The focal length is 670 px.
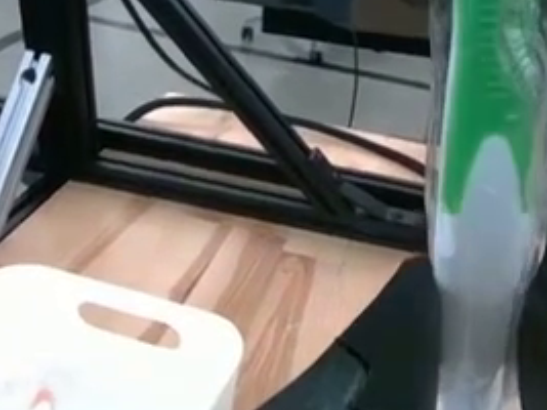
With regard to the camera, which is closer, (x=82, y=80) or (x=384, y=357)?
(x=384, y=357)

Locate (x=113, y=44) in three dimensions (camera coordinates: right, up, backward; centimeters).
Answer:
(-64.1, 66.6, -290.5)

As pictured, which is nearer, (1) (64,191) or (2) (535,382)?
(2) (535,382)

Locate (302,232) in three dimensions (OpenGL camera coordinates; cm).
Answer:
(2.4, -2.2, -53.6)

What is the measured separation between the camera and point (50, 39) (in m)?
0.509

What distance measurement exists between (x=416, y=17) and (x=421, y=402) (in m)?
0.072

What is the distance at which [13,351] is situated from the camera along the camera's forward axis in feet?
1.249

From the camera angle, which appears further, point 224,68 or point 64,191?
point 64,191

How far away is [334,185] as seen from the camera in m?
0.523

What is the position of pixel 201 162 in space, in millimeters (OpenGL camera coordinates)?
(-58, 36, -593)

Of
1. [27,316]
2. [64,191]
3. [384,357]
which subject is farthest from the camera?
[64,191]

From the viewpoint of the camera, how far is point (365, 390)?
64 mm

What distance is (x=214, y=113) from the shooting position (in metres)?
0.682

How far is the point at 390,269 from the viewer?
19.70 inches

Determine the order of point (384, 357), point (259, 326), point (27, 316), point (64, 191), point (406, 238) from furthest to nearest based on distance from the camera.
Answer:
point (64, 191) → point (406, 238) → point (259, 326) → point (27, 316) → point (384, 357)

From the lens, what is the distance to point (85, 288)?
0.367 meters

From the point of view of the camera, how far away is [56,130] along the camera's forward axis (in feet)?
1.808

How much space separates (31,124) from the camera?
20.46 inches

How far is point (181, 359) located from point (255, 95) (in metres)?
0.220

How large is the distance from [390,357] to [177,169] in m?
0.526

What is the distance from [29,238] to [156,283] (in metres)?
0.103

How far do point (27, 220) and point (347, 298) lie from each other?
0.243 metres

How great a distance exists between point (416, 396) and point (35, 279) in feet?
1.088
